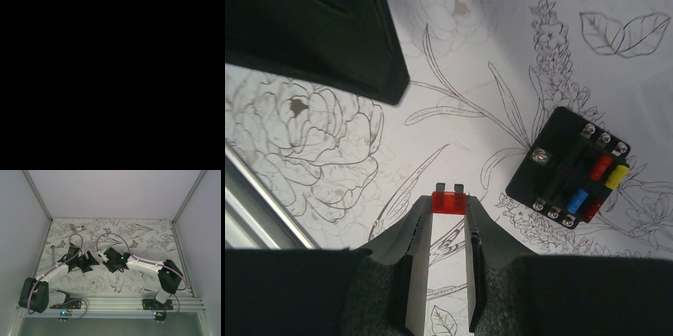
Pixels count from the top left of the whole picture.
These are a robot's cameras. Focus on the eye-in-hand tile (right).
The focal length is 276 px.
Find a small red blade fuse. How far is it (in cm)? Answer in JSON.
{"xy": [449, 202], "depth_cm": 14.4}
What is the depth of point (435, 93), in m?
0.22
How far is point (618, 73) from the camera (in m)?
0.21
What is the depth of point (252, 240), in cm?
26.1
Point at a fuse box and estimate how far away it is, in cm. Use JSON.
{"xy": [571, 172], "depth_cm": 21.1}
